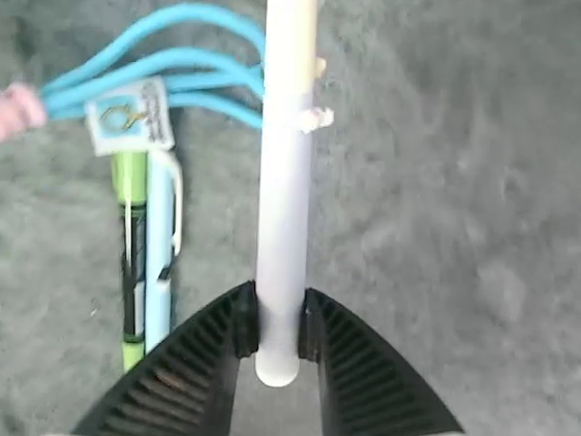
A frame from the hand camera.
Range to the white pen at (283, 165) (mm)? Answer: The white pen at (283, 165) sits about 119mm away.
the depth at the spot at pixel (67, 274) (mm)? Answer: Somewhere near 228mm.
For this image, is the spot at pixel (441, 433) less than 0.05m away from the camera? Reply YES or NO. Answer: NO.
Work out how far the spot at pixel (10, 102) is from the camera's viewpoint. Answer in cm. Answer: 16.0cm, roughly.
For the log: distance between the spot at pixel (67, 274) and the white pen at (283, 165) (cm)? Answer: Straight line: 15.7cm.
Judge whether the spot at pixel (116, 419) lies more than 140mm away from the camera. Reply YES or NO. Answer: NO.
